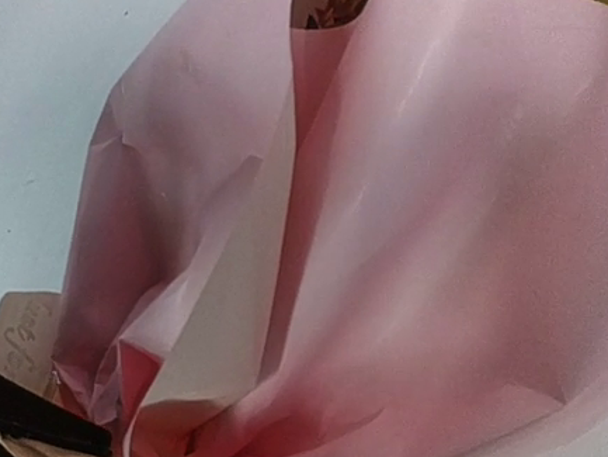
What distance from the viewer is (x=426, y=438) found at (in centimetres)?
13.1

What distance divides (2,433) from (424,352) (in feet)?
0.360

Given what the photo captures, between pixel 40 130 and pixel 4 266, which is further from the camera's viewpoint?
pixel 40 130

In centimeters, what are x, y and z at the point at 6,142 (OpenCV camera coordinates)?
(-18.8, -5.7, 26.5)

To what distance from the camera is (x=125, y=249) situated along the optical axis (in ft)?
0.444

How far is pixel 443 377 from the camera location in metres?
0.133

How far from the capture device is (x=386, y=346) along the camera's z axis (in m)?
0.132

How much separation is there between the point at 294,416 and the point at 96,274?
0.233ft

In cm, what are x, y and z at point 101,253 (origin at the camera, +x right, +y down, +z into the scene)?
(-5.9, 0.7, 13.4)

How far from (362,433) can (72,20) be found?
0.307 meters

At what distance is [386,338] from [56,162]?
20.2cm

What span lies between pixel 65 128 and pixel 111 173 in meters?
0.142

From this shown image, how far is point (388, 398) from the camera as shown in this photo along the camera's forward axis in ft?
0.436

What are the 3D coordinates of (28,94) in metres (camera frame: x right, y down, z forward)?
(-0.177, -0.090, 0.272)

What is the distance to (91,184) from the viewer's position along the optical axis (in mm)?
134

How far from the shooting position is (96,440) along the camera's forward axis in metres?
0.092

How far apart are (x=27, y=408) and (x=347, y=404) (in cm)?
8.6

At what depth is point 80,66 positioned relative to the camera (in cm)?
26.0

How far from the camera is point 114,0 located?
272mm
